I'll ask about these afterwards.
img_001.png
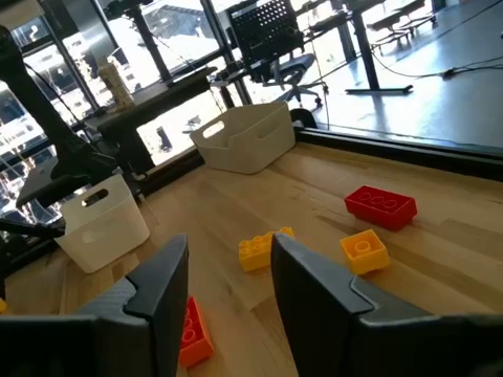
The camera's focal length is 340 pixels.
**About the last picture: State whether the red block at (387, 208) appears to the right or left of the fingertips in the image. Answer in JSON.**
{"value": "right"}

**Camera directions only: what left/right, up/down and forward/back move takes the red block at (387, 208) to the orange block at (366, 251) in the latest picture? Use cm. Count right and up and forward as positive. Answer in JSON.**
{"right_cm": -4.0, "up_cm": -3.6, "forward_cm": -3.8}

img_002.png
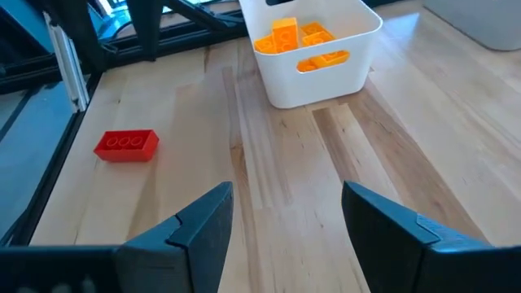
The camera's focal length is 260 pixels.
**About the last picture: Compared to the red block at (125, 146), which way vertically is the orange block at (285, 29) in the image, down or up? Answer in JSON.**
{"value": "up"}

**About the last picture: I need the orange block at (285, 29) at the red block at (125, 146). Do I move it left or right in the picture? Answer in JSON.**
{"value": "left"}

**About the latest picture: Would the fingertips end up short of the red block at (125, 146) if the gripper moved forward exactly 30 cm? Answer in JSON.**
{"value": false}

